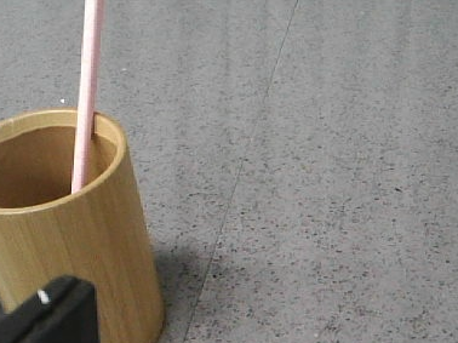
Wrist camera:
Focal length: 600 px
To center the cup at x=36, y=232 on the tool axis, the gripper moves 4.1 in to the left and 2.1 in down.
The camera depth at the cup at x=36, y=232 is 10.2 in.
